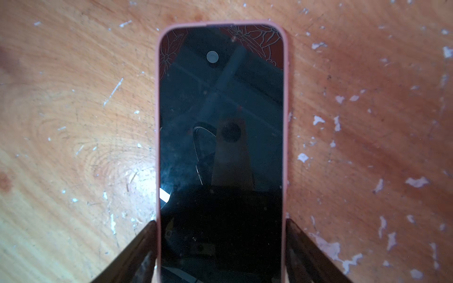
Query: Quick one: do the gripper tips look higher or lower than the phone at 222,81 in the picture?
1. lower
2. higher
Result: 1
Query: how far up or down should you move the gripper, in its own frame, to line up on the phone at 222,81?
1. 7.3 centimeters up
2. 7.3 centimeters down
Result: 1
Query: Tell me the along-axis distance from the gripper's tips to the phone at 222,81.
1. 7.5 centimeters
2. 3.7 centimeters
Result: 2
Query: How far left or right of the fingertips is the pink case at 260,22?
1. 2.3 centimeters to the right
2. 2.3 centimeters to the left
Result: 1
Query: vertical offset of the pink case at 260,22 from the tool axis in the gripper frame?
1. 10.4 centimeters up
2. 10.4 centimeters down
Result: 1
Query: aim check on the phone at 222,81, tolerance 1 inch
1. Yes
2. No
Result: 2
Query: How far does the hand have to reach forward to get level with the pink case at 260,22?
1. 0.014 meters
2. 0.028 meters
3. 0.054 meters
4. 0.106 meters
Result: 3
